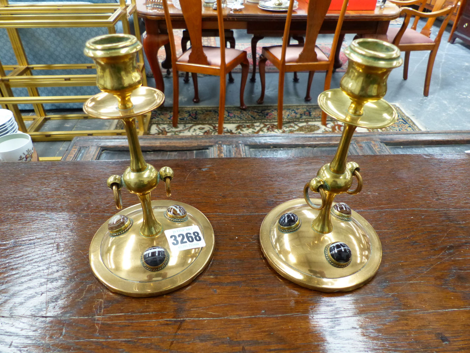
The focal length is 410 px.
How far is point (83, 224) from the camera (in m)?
1.114
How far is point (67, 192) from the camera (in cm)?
118.9
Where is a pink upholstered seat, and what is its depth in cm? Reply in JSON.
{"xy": [213, 55], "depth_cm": 263.0}
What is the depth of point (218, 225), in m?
1.118
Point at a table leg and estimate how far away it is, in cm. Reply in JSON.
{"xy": [153, 51], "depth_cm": 263.6}
